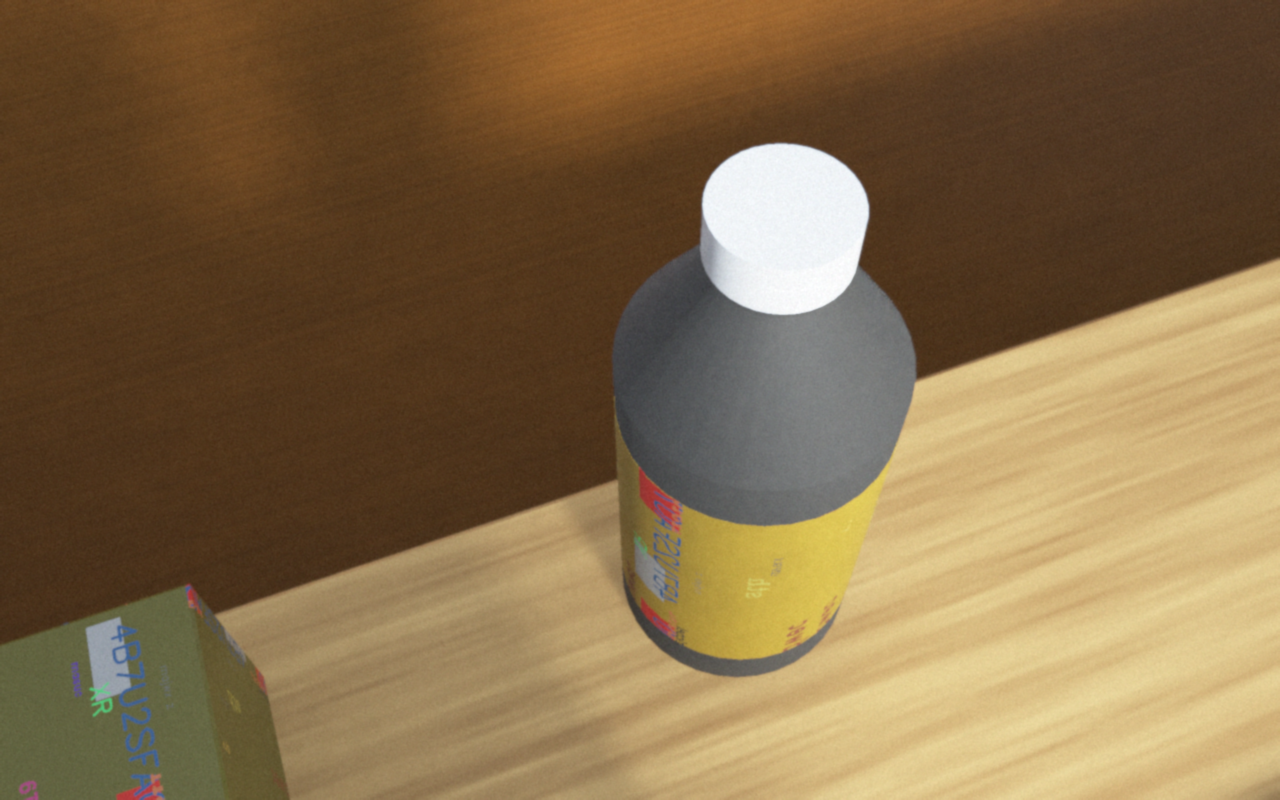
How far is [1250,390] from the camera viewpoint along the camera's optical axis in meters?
0.39

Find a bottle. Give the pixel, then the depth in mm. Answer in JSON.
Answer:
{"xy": [756, 417], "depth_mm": 241}

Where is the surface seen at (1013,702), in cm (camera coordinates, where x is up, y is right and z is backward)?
(-8.4, 10.4, -34.0)

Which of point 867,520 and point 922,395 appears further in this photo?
point 922,395

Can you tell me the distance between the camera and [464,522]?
3.348ft

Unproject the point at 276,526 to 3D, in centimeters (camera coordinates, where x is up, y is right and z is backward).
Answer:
(-9.5, -27.3, -91.9)

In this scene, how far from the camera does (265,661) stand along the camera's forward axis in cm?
34.8

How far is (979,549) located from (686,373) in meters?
0.16

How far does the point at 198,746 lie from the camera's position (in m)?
0.27

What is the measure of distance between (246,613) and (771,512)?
17.7 cm

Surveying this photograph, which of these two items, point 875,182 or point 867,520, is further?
point 875,182

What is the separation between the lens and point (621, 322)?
0.27m

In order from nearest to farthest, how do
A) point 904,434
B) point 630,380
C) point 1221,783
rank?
point 630,380 < point 1221,783 < point 904,434

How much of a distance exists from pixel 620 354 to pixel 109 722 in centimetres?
13.9

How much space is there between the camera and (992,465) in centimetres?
38.0

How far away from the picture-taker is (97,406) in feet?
2.41

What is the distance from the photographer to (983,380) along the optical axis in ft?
1.30

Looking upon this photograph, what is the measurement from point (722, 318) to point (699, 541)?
0.06m
